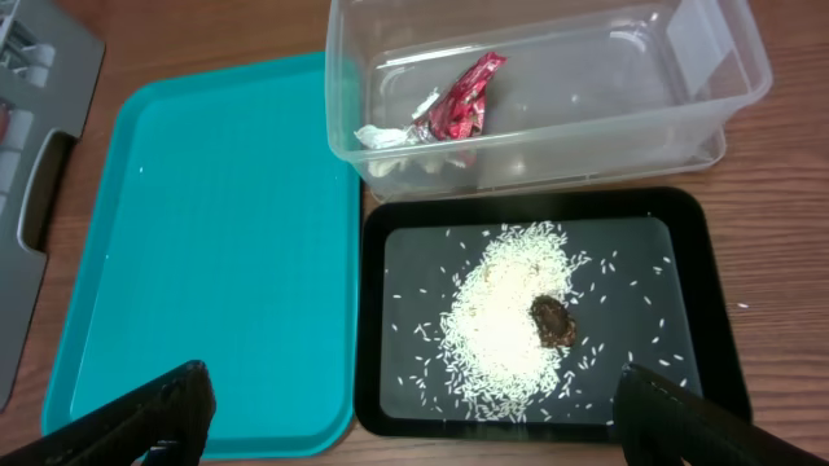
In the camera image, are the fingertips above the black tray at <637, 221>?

No

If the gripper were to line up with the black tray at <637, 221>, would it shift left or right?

Right

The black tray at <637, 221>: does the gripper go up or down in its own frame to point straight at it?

Down

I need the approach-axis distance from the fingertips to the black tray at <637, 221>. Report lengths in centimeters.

26.2 cm

